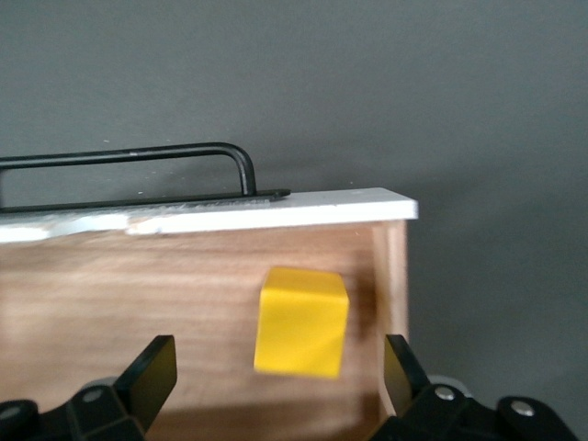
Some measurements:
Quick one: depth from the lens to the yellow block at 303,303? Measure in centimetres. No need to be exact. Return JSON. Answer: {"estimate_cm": 19}
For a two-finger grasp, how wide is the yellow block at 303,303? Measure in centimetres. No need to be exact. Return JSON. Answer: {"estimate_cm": 5}
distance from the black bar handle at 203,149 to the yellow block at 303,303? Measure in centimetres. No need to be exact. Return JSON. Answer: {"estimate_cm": 10}
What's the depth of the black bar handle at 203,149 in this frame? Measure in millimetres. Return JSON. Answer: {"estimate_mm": 198}
